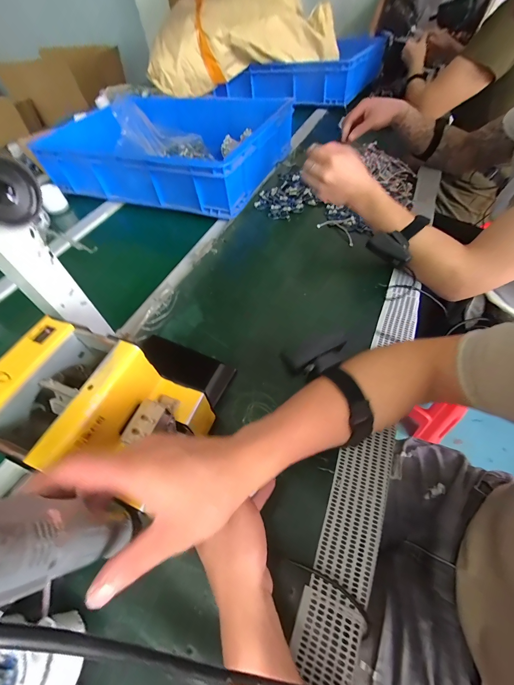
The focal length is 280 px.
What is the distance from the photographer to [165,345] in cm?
44.3

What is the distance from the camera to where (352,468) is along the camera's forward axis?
316 millimetres

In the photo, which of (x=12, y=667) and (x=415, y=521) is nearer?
(x=12, y=667)

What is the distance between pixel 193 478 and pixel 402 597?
382 mm

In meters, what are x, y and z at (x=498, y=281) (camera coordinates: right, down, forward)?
(0.378, -0.096, 0.435)

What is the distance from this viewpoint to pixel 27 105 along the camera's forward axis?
1.729 meters

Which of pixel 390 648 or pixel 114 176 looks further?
pixel 114 176

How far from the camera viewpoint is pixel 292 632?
0.806 ft

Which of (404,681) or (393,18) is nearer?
(404,681)

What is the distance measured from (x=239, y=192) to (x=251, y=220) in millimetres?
74

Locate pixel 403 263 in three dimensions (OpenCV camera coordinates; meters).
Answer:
(0.239, -0.130, 0.454)

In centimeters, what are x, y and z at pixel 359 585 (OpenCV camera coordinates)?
(9.5, 22.5, 25.7)

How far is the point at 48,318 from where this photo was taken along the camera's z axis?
295 millimetres

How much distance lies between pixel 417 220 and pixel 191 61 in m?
1.023

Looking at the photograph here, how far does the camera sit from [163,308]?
1.590 feet

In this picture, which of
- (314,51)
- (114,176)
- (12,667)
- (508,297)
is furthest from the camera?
(314,51)

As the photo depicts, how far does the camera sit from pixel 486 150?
2.174 ft

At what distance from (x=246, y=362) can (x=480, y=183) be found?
1.028m

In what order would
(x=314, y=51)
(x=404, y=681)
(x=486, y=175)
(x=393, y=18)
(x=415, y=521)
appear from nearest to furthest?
(x=404, y=681), (x=415, y=521), (x=486, y=175), (x=314, y=51), (x=393, y=18)

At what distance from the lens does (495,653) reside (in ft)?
0.866

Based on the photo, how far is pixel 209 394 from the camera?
1.284ft

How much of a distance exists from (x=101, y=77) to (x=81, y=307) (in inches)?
84.65

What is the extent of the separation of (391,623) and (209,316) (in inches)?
19.55
